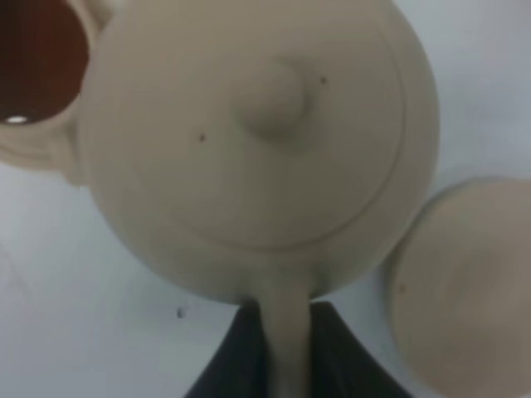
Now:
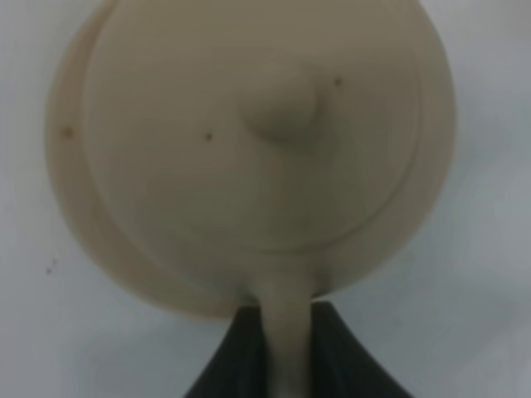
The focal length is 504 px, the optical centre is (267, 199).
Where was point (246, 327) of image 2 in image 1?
on the gripper
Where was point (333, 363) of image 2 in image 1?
on the gripper
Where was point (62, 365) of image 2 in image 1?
out of view
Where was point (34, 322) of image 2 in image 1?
out of view
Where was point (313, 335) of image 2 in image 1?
on the gripper
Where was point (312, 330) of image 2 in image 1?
on the gripper
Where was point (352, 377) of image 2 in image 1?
on the gripper
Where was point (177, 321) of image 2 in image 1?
out of view
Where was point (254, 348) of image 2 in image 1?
on the gripper
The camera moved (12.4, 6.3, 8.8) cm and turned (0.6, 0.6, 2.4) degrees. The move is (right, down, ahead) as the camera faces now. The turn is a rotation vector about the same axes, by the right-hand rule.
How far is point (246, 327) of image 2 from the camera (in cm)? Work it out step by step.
Same point in image 1: it moves with the camera, so can't triangulate
Estimated depth ≈ 10.3 cm
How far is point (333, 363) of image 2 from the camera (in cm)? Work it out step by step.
Same point in image 1: it moves with the camera, so can't triangulate
Estimated depth ≈ 8.9 cm
